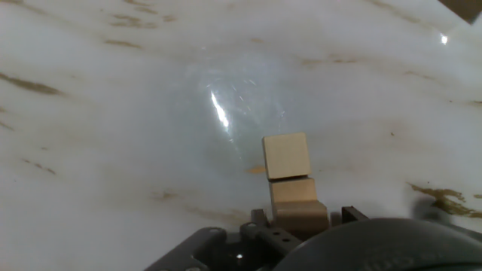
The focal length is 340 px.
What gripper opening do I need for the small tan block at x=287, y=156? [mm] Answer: 30 millimeters.
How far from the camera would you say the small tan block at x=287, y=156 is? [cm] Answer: 23.5 centimeters.
